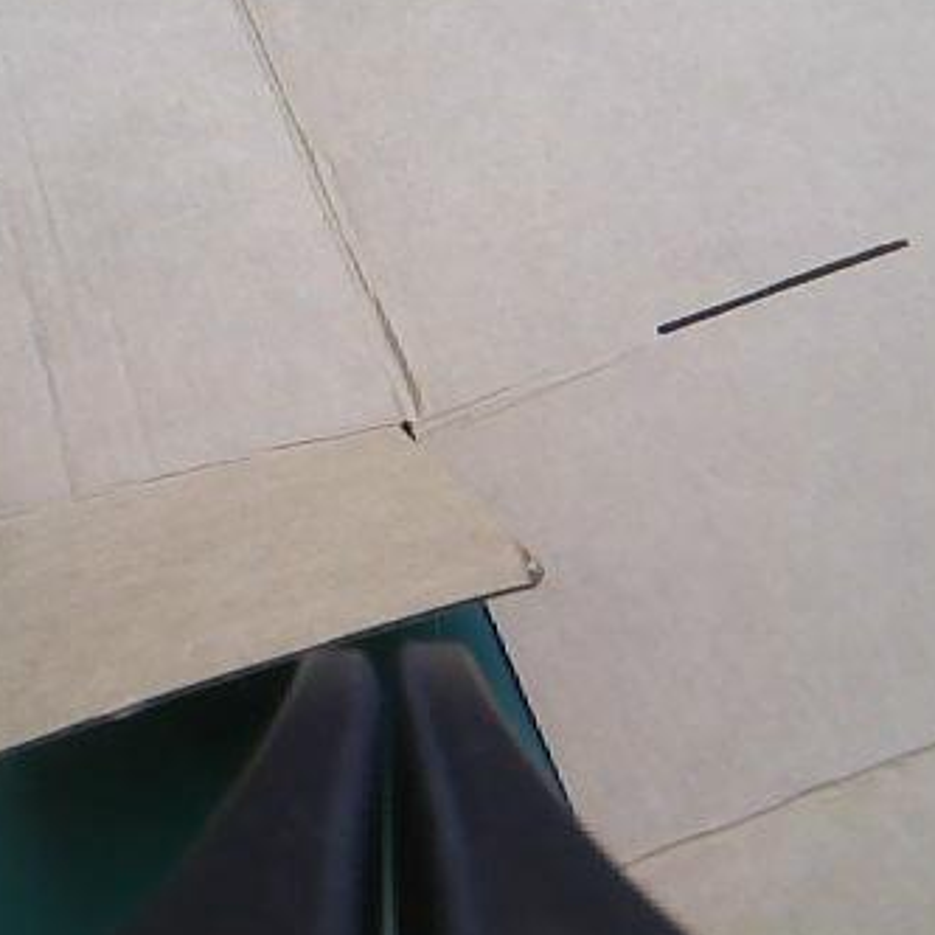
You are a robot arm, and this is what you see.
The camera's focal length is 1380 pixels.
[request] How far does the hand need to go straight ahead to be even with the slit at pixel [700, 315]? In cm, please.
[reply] I'd say 19.3 centimetres.
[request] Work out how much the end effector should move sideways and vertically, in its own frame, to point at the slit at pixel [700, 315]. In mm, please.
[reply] It's 73 millimetres right and 23 millimetres down in the gripper's frame.
